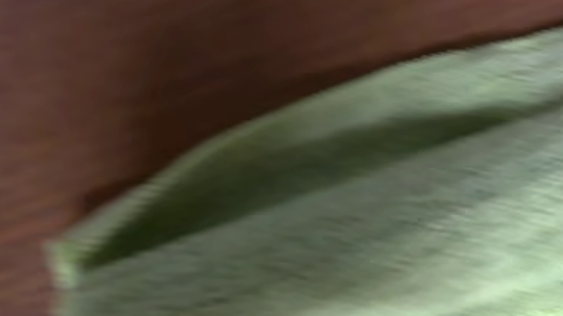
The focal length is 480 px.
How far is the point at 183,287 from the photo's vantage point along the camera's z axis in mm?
132

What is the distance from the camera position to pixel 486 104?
0.17m

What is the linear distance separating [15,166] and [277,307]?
95 mm

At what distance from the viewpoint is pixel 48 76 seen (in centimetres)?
15.8

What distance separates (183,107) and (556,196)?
0.416 ft

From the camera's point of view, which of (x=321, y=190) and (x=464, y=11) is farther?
(x=464, y=11)

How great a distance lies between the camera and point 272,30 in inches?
6.52

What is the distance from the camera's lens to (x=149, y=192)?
0.479 feet

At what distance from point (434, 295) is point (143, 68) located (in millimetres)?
118

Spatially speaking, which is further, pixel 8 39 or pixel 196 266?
pixel 8 39

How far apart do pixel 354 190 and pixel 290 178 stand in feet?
0.07

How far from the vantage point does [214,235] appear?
0.459 feet

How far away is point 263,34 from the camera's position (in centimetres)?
16.5

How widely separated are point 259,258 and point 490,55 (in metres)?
0.10

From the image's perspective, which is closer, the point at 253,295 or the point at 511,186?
the point at 253,295

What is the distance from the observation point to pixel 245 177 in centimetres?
15.2

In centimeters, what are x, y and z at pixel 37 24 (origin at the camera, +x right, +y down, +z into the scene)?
(-7.9, -4.3, 16.0)

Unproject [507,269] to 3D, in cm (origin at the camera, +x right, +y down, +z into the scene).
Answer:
(7.2, 3.6, 15.2)

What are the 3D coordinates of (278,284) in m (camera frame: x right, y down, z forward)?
(-0.001, 0.036, 0.136)

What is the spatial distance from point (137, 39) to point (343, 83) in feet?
0.23

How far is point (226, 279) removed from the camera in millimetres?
133
